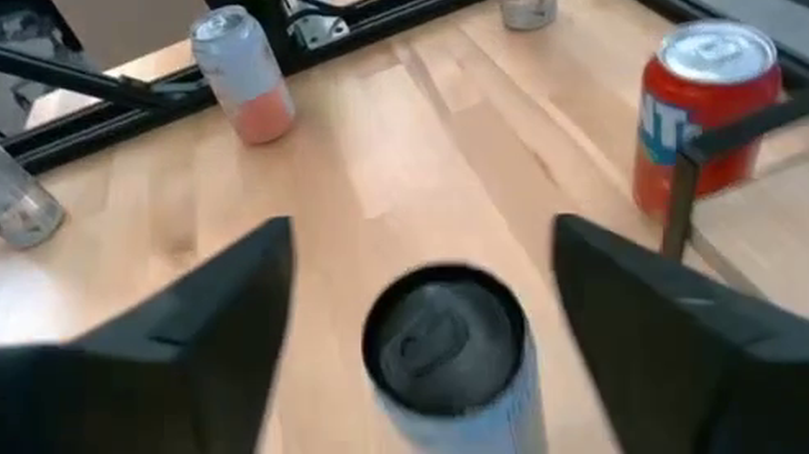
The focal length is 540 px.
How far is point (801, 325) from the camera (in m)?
0.062
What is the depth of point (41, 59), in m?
0.531
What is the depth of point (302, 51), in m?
0.599
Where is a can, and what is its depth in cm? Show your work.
Position in the image: (448, 345)
Edge pixels: (368, 374), (536, 353)
Size in the image = sqrt((536 - 368)^2 + (374 - 353)^2) = 169 px
True size: about 5.3 cm
Depth = focal length * true size / size in the image = 540 * 5.3 / 169 = 16.9 cm
